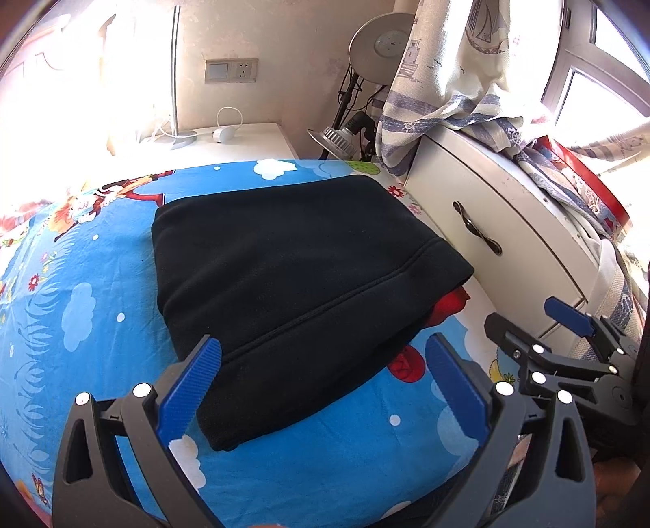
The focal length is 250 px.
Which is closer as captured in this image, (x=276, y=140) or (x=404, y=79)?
(x=404, y=79)

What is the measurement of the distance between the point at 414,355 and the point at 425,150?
390mm

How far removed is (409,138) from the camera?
1.320ft

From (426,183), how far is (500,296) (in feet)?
0.86

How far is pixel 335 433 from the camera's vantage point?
0.19 meters

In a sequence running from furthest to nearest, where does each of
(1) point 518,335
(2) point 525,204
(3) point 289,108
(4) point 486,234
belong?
(3) point 289,108 → (4) point 486,234 → (2) point 525,204 → (1) point 518,335

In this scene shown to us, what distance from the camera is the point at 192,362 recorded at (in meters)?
0.09

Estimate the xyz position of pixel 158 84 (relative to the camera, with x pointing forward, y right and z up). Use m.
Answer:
(0.506, -0.534, 0.592)

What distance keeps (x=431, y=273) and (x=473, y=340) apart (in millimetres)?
141

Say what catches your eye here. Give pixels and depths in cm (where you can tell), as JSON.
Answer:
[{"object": "white drawer cabinet", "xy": [488, 228], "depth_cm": 33.2}, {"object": "red box", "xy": [585, 187]}, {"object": "blue cartoon bedsheet", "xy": [81, 305]}, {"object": "white nightstand", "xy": [228, 146], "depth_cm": 58.7}, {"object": "striped curtain", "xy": [455, 81], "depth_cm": 34.3}, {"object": "fan", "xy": [378, 49]}]

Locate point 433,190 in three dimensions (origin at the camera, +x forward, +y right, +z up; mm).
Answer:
(440, 213, 151)

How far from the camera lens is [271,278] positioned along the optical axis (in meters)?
0.21

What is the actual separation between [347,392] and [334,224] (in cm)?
17.8

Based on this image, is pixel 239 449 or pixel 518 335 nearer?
pixel 518 335

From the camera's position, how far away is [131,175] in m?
0.46

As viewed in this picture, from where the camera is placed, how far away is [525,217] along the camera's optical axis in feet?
0.85

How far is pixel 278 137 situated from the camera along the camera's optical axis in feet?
2.19

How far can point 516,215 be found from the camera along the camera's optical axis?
0.909 ft
